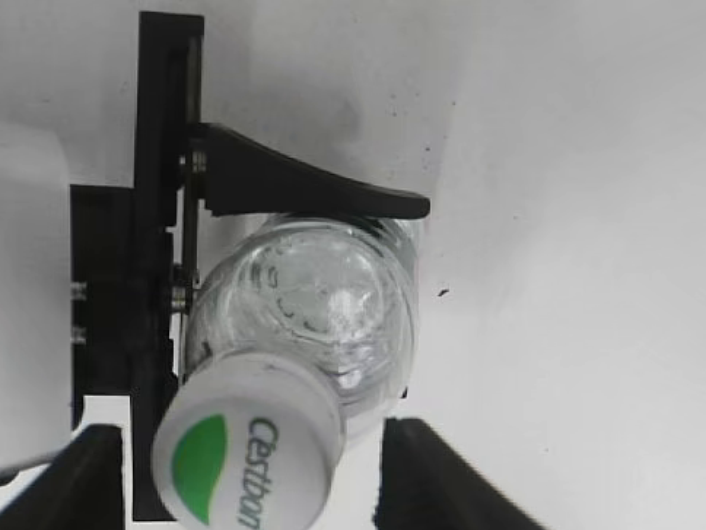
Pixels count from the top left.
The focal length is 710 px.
What's the straight-line gap from fingertip to the cap at (245, 470), in centimetres?
Answer:
0.2 centimetres
